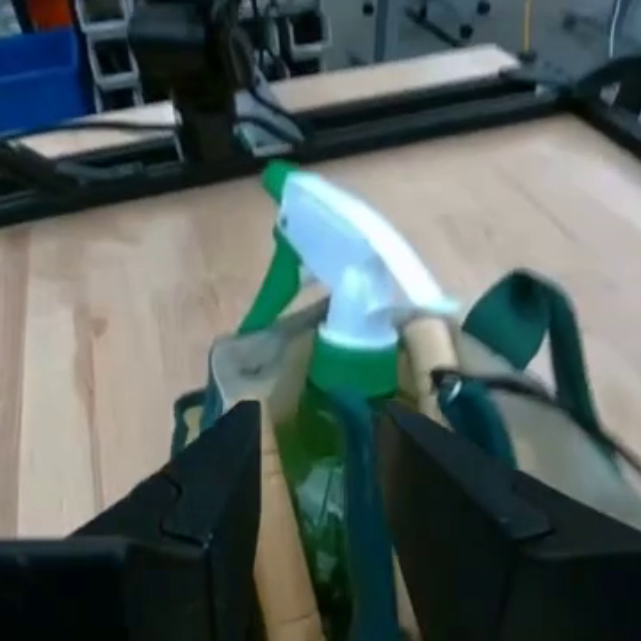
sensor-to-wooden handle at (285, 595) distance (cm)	16.2
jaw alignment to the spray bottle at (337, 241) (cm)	1.5 to the right, 1.4 up
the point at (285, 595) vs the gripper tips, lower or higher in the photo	lower
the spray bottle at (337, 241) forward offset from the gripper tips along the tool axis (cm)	9.3
